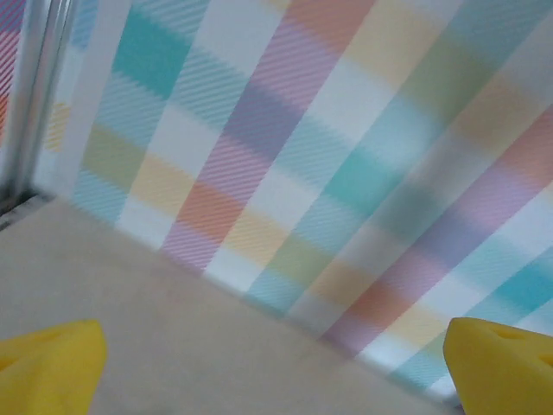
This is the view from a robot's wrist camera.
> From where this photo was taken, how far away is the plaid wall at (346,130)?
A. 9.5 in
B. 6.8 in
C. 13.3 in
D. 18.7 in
D
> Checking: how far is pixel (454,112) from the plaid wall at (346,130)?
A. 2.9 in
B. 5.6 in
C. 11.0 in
B
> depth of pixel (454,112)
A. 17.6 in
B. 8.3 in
A
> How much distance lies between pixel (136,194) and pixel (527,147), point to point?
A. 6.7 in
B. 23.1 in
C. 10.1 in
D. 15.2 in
B
